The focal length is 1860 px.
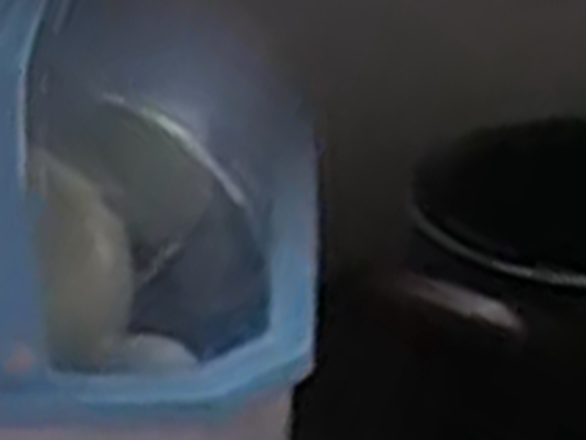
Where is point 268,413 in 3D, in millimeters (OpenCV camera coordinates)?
(-11, 89, 854)

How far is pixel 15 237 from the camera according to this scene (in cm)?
81.3

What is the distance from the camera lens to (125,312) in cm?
88.0

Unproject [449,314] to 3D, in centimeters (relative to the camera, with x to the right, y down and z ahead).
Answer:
(7.3, 4.4, 86.8)

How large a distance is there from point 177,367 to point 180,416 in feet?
0.074

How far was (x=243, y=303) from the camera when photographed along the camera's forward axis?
33.44 inches

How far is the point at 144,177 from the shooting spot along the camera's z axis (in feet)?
2.819

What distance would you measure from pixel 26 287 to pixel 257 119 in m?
0.149

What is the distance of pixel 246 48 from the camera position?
0.924 metres

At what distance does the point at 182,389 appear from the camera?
0.845m

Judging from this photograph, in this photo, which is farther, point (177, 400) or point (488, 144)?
point (488, 144)

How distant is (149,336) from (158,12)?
0.591 ft

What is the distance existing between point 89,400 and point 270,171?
0.136m

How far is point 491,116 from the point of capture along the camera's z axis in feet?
3.395

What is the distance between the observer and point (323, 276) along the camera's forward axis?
2.968 ft

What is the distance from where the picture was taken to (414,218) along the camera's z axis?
0.938 meters

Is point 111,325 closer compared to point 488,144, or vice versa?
point 111,325

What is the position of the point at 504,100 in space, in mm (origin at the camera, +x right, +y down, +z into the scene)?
(115, -65, 1023)

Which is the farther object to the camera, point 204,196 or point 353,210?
point 353,210

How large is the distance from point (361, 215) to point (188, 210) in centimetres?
11.0

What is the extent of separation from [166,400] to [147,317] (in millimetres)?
49
